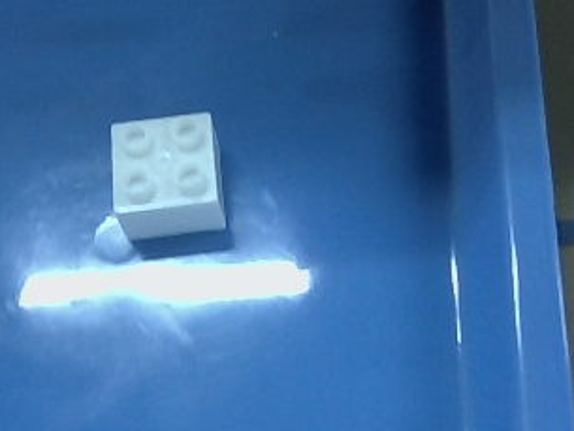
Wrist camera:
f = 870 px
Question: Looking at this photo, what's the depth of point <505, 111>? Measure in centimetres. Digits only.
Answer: 26.0

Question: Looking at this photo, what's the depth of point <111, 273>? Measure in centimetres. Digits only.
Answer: 27.8

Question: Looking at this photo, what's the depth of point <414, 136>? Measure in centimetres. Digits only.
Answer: 29.1

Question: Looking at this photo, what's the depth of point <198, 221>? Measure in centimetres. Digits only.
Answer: 27.8

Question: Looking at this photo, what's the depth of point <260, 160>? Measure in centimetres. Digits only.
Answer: 29.2

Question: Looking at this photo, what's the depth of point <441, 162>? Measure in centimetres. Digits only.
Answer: 28.6

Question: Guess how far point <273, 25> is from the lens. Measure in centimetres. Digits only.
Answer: 31.7

